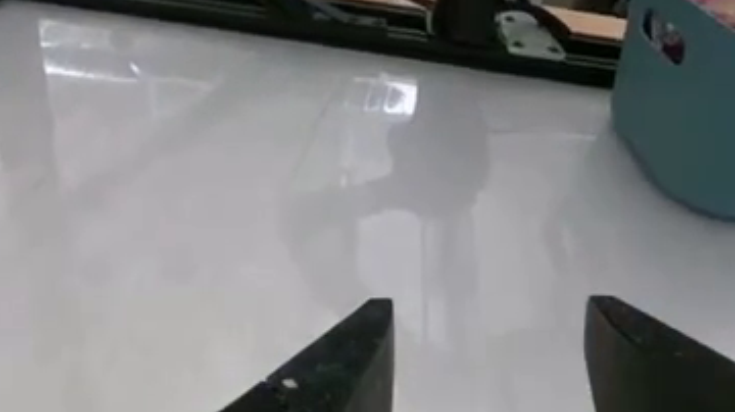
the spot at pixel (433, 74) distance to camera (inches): 20.1
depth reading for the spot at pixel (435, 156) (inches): 16.4
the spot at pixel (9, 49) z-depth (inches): 18.0
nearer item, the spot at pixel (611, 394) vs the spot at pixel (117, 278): spot at pixel (611, 394)
